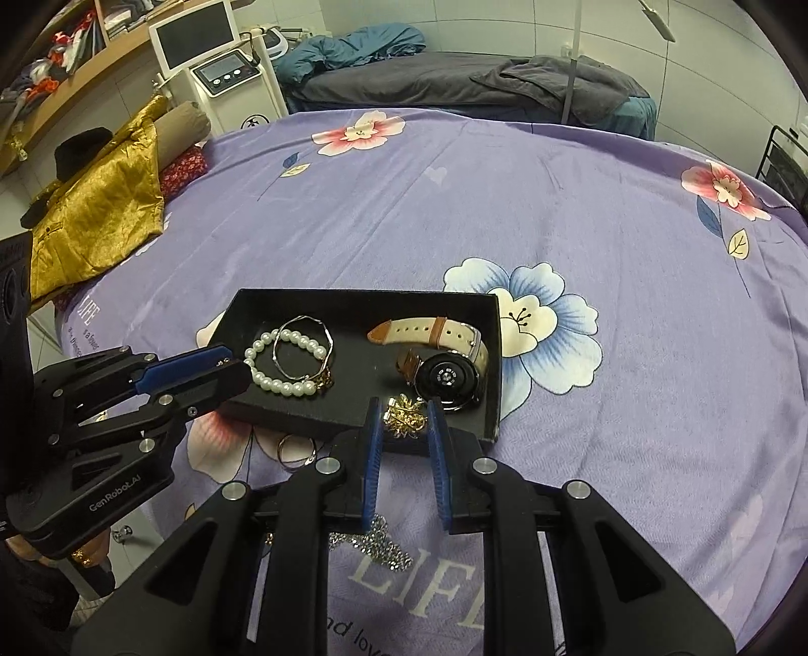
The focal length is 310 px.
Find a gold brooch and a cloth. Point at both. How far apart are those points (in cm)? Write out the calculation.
Gold brooch: pixel (405, 420), depth ≈ 12.5 cm
Cloth: pixel (540, 78), depth ≈ 50.7 cm
Offset across the image ≈ 71.1 cm
Depth offset = 50.7 - 12.5 = 38.2 cm
Total distance = √(offset across the image² + depth offset²) = √(71.1² + 38.2²) = 80.7 cm
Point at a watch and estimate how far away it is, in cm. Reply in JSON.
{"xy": [453, 377], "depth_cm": 19.6}
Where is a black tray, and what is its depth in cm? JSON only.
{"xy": [363, 367], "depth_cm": 21.9}
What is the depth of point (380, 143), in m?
0.44
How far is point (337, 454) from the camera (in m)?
0.09
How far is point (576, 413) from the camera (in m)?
0.17
